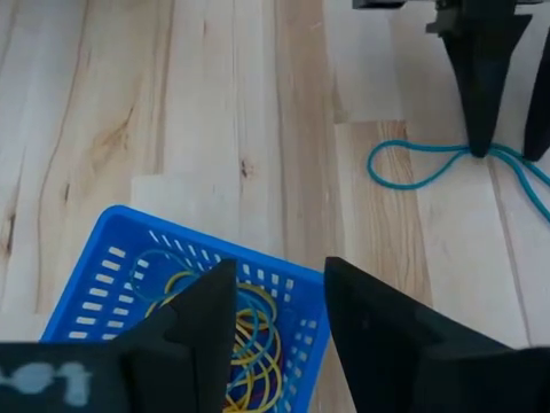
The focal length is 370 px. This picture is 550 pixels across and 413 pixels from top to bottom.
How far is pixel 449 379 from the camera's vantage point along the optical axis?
54mm

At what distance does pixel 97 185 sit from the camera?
236mm

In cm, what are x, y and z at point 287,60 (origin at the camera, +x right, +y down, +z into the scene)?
(0.8, -10.1, 25.9)

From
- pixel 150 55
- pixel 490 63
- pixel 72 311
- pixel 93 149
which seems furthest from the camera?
pixel 150 55

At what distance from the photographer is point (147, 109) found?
25.3cm

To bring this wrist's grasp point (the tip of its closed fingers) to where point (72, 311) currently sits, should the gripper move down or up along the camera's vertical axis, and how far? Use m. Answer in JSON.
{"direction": "down", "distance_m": 0.027}

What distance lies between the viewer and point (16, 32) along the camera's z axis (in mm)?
282

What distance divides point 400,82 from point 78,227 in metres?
0.229

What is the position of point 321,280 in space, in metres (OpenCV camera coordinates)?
(0.019, 0.030, 0.153)

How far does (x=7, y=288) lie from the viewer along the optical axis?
0.711ft

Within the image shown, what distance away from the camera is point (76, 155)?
0.801 feet

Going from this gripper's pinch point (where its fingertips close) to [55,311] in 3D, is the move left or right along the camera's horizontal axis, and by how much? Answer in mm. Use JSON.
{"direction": "left", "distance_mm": 99}

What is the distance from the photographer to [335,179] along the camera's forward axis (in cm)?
23.0

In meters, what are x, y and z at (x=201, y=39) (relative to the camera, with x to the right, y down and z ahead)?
(-0.054, -0.122, 0.269)

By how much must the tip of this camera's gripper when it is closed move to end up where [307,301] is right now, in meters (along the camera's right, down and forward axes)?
(0.012, 0.024, 0.063)

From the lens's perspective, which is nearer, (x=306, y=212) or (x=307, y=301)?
(x=307, y=301)

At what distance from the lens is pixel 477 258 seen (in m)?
0.211

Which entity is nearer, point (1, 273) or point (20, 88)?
point (1, 273)

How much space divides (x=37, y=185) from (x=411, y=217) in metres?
0.240

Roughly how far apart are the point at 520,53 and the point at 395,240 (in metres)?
0.154

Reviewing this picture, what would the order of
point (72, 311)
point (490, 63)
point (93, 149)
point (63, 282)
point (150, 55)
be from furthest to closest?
point (150, 55) → point (93, 149) → point (63, 282) → point (490, 63) → point (72, 311)

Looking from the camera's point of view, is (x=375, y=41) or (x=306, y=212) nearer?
(x=306, y=212)

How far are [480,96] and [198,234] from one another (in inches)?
6.33

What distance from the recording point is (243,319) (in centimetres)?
19.5

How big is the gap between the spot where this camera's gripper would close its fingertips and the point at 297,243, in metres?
0.109

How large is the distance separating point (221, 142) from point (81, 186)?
0.097m

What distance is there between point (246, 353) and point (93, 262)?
0.287ft
